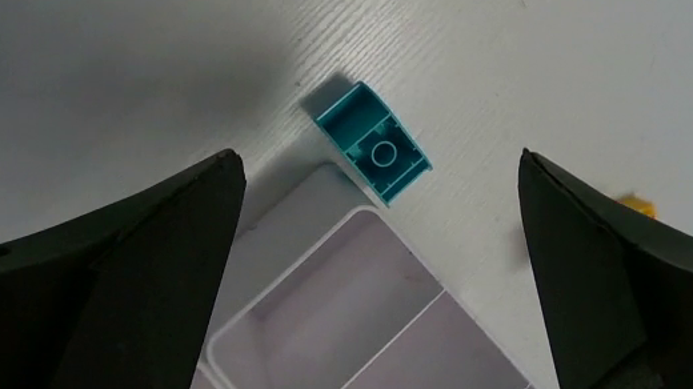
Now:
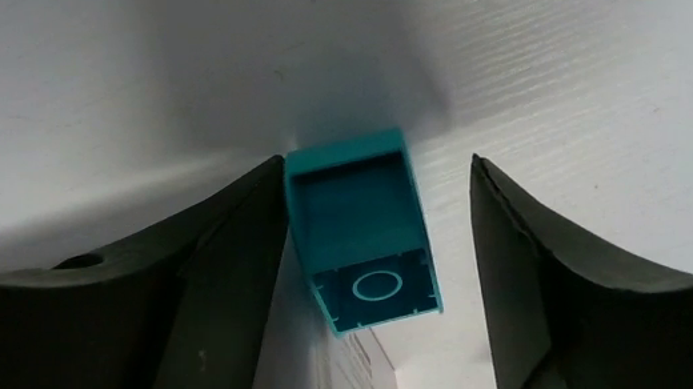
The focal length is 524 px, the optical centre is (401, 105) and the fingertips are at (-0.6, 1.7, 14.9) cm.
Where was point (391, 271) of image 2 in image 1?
[388, 141]
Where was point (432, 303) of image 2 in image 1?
[424, 164]
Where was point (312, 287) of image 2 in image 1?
[349, 160]
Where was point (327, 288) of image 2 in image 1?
[359, 161]
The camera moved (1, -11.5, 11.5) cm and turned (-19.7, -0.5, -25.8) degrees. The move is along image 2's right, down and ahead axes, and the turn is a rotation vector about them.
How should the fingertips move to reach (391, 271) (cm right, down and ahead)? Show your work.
Match in image 1: (388, 141)
Lens distortion: small
Corrected for the turn = (388, 141) rotated by (19.7, 0.5, 25.8) degrees = (418, -45)
Parallax in y = -45 − 271 = -316 px
Pixels from centre = -45 − 105 = -150 px
Depth = (focal length × move down − pixels from centre × move ahead) ÷ parallax = (524 × (-11.5) − (-150) × 11.5) ÷ (-316) = (-6026 − (-1725)) ÷ (-316) = -4301 ÷ (-316) = 13.6 cm
Right of the camera = (x − centre x) × depth ÷ focal length = (391 − 401) × 13.6 ÷ 524 = -0.3 cm
Down from the camera = (y − centre y) × depth ÷ focal length = (271 − 105) × 13.6 ÷ 524 = 4.3 cm
Offset = (right, down, depth) − fingertips = (-0.3, 4.3, 13.6) − (-0.6, 1.7, 14.9) = (0.3, 2.6, -1.3) cm
Between the fingers? maybe
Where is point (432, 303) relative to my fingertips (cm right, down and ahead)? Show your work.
Match in image 1: (424, 164)
Lens distortion: small
Corrected for the turn = (424, 164) rotated by (19.7, 0.5, 25.8) degrees = (441, -7)
Parallax in y = -7 − 303 = -310 px
Pixels from centre = -7 − 105 = -112 px
Depth = (focal length × move down − pixels from centre × move ahead) ÷ parallax = (524 × (-11.5) − (-112) × 11.5) ÷ (-310) = (-6026 − (-1288)) ÷ (-310) = -4738 ÷ (-310) = 15.3 cm
Right of the camera = (x − centre x) × depth ÷ focal length = (432 − 401) × 15.3 ÷ 524 = 0.9 cm
Down from the camera = (y − centre y) × depth ÷ focal length = (303 − 105) × 15.3 ÷ 524 = 5.8 cm
Offset = (right, down, depth) − fingertips = (0.9, 5.8, 15.3) − (-0.6, 1.7, 14.9) = (1.5, 4.1, 0.4) cm
Between the fingers? no
